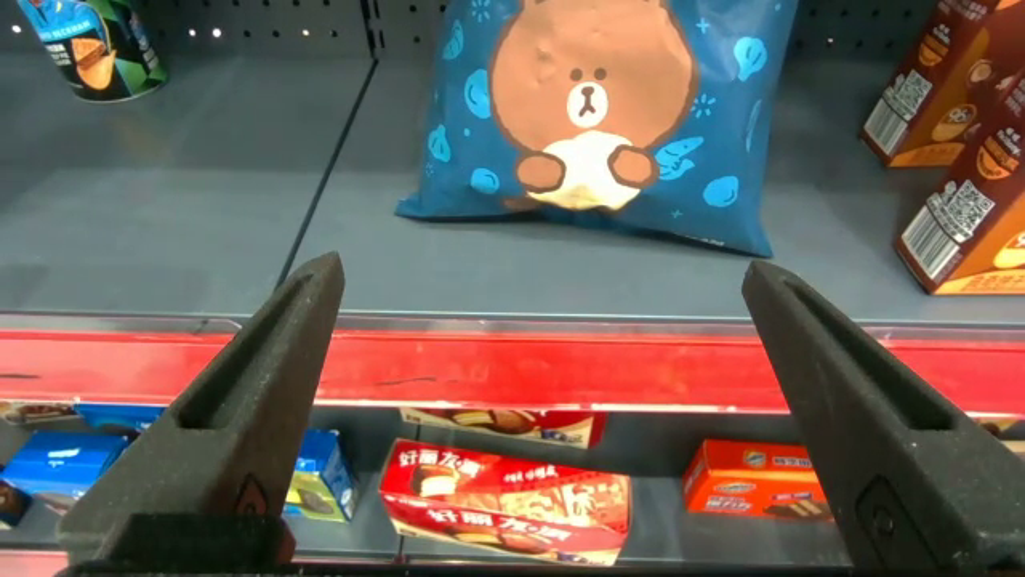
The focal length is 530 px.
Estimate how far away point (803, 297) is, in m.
0.105
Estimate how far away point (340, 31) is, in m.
0.445
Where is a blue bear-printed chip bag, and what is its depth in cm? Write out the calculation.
Pixel: (593, 112)
Edge pixels: (434, 91), (767, 126)
Span in the image = √((767 - 434)² + (126 - 91)²) = 335 px
True span ≈ 15.9 cm
Distance = focal length · true span / span in the image = 530 · 15.9 / 335 = 25.2 cm
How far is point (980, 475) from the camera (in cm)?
6.8
